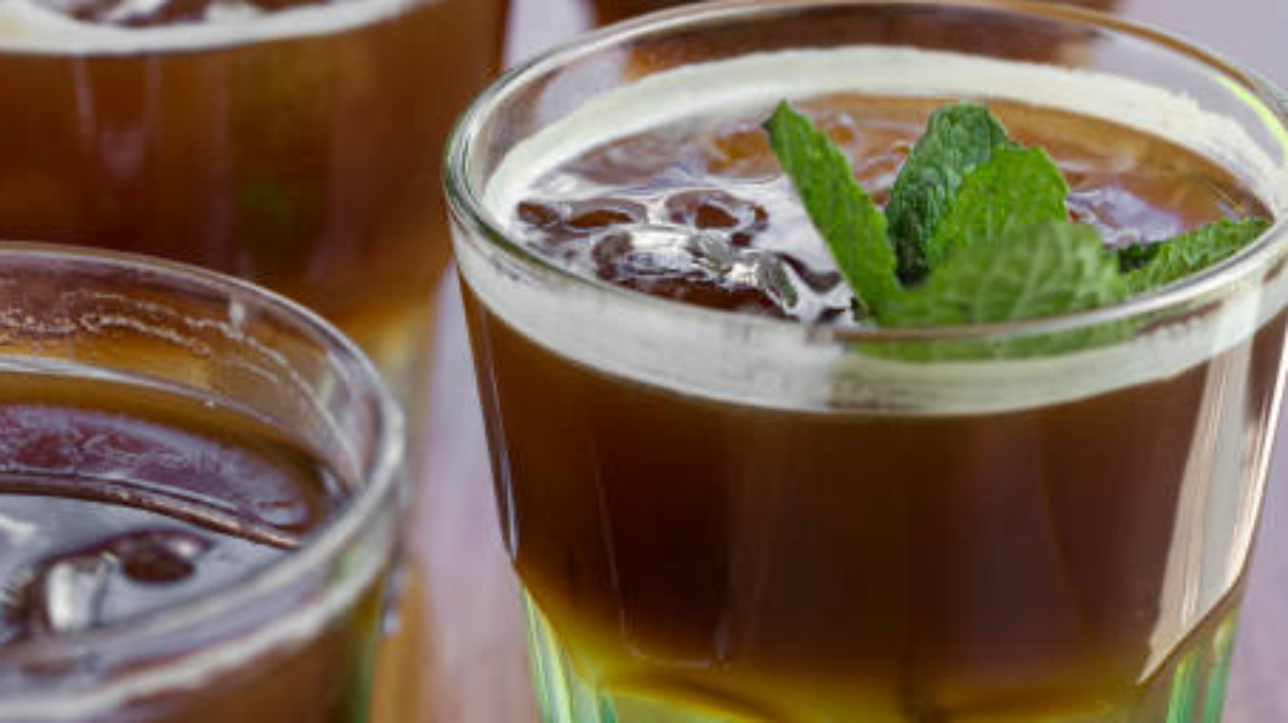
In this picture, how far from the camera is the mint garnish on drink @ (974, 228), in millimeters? Approximately 391 mm.
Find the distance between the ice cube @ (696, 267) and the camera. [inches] Approximately 15.5 in.
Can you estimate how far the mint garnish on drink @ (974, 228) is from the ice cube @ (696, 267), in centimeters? Approximately 2.6 cm.
